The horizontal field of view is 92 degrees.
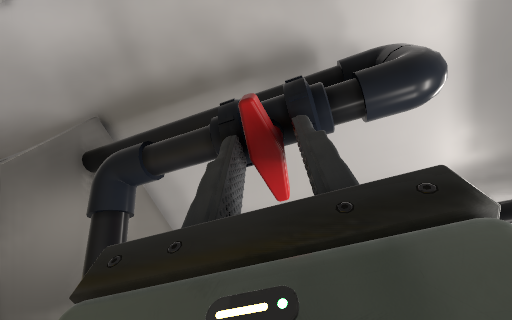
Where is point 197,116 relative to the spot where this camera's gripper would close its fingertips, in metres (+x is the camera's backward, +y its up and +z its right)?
(-0.103, 0.036, -0.077)

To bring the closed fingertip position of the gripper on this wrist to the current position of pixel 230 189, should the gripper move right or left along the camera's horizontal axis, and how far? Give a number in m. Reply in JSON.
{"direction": "left", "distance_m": 0.022}

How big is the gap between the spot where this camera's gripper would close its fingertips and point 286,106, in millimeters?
32

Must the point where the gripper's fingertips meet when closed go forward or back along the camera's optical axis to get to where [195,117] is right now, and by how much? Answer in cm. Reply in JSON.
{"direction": "forward", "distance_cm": 10.3}

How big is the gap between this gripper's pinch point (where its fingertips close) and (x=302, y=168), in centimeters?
20.9

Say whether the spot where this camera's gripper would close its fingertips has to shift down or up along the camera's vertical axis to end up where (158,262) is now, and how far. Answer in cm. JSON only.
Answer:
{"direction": "down", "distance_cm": 4.3}

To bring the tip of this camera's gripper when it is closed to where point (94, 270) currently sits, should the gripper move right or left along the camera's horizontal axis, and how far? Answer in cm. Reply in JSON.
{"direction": "left", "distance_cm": 5.9}

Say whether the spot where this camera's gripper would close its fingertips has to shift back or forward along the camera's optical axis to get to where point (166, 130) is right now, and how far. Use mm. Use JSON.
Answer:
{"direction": "forward", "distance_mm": 112}

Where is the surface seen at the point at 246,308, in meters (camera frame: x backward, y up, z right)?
(-0.049, -0.029, -0.002)

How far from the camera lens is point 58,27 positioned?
1.057 feet

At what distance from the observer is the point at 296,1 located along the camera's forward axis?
28.0cm

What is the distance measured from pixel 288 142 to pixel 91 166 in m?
0.276

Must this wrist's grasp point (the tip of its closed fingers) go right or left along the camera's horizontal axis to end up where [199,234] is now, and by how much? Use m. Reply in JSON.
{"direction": "left", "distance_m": 0.026}

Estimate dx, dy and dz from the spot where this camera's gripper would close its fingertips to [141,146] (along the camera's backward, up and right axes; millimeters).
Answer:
(-52, -1, -118)

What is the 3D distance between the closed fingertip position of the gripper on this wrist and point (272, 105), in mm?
32

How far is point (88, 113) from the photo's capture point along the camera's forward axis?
378 mm

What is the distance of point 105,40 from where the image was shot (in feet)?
1.061

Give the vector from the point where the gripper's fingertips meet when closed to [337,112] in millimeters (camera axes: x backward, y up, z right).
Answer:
(-5, 22, 53)

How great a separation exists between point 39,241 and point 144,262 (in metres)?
0.277

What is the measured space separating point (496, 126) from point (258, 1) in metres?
0.339
